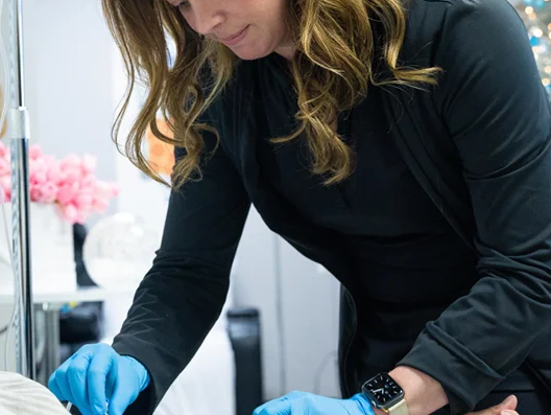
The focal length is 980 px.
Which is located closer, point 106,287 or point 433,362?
point 433,362

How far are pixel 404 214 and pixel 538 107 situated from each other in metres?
0.23

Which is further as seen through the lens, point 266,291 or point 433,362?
point 266,291

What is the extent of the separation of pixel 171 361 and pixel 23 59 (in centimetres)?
53

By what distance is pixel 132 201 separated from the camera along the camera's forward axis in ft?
16.9

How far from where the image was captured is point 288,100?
138cm

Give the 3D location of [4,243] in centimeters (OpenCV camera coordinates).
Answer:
(-60, 8, 215)

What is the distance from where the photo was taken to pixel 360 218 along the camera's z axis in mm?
1371

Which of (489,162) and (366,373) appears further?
(366,373)

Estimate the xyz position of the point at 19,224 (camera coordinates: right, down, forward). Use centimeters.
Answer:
(-39, 3, 146)

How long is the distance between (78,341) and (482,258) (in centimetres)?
316

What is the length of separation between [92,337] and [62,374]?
9.58 ft

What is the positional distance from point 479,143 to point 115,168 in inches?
163

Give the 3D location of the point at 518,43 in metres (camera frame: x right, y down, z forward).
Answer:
(0.30, -0.20, 1.25)

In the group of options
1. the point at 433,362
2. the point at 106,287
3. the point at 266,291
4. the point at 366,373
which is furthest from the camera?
the point at 266,291

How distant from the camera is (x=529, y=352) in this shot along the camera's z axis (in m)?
1.34

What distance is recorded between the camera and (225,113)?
145 cm

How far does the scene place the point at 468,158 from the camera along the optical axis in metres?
1.25

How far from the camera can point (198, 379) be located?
4030 millimetres

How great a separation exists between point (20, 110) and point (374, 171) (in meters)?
0.55

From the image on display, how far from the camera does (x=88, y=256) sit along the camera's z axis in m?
2.45

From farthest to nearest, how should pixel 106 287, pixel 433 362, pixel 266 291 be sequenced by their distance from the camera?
1. pixel 266 291
2. pixel 106 287
3. pixel 433 362

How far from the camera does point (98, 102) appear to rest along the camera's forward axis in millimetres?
5312
